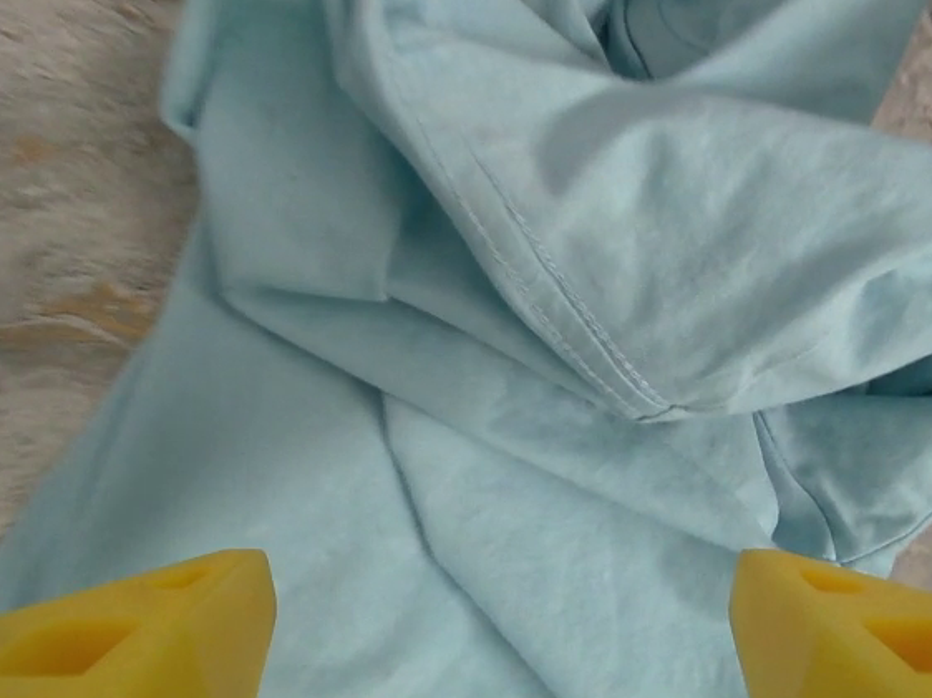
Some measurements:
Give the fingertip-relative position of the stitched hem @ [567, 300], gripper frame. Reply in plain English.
The move that takes the tool tip to the stitched hem @ [567, 300], in its own frame, is 13 millimeters to the right, 23 millimeters up and 54 millimeters forward.

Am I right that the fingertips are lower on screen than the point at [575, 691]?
No.

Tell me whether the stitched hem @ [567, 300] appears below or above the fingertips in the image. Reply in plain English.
The stitched hem @ [567, 300] appears above the fingertips in the image.

